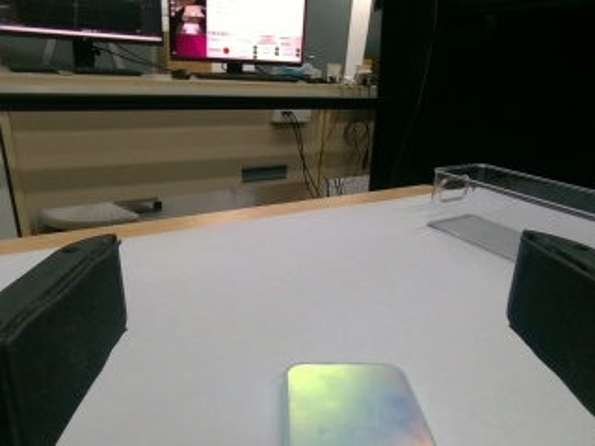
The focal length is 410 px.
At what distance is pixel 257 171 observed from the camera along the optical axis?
1.647 metres

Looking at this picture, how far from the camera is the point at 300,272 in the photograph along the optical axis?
14.98 inches

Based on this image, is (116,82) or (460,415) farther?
(116,82)

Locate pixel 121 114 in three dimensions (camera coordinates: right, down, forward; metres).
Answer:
(-0.582, -0.360, 1.299)

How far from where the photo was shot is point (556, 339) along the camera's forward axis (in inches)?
3.23

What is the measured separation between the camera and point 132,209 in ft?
6.840

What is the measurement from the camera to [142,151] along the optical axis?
1.377 metres

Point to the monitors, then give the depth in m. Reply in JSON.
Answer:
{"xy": [238, 30], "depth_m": 1.718}

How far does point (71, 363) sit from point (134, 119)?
55.48 inches

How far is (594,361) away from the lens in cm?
7.4

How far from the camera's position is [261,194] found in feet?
6.293

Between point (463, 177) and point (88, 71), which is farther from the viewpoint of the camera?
point (88, 71)

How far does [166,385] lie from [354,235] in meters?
0.295

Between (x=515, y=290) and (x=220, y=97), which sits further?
(x=220, y=97)

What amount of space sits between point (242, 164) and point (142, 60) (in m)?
0.795

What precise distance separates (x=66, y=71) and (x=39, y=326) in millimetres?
1520

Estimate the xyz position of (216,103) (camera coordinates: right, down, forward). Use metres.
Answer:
(-0.232, -0.343, 1.140)

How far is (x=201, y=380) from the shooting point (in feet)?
0.786
